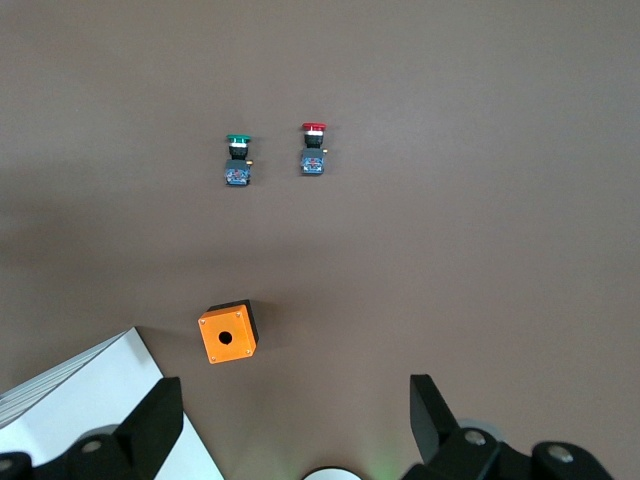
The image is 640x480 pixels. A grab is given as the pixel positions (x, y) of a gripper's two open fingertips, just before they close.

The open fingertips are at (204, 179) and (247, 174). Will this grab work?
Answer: No

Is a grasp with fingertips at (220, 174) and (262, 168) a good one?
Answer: Yes

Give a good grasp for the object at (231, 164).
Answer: [[223, 169], [256, 175]]

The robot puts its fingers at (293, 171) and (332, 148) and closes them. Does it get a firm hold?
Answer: Yes

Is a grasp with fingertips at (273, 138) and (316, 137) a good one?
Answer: No

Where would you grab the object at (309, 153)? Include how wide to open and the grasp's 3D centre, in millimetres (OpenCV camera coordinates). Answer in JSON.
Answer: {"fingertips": [[296, 148], [330, 149]], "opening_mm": 54, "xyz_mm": [-14, -148, 621]}

